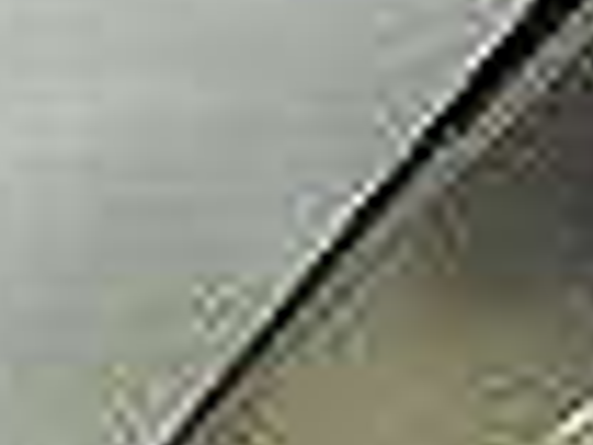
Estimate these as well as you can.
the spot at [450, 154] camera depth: 48 cm
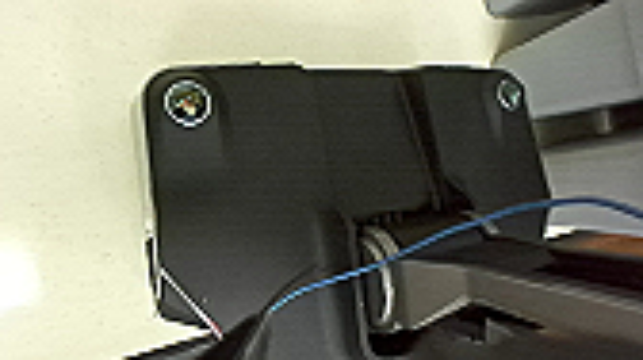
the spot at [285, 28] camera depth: 78 cm
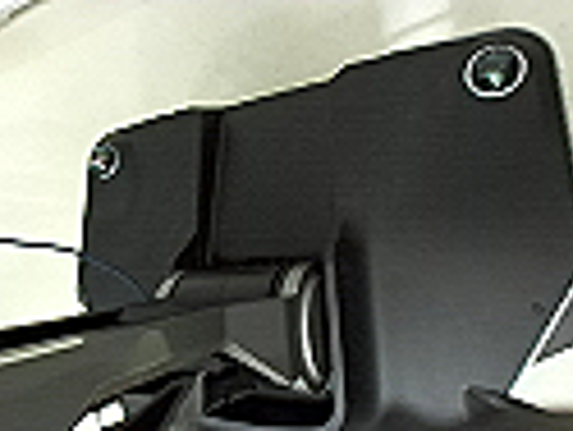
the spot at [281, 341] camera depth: 36 cm
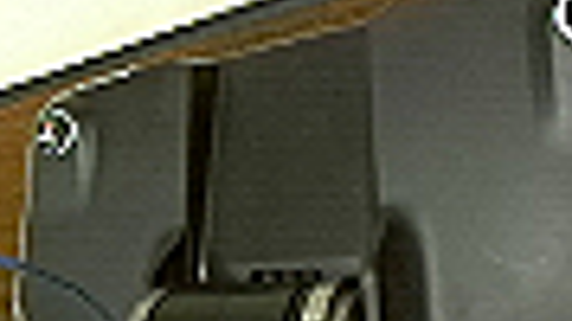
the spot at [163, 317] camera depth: 42 cm
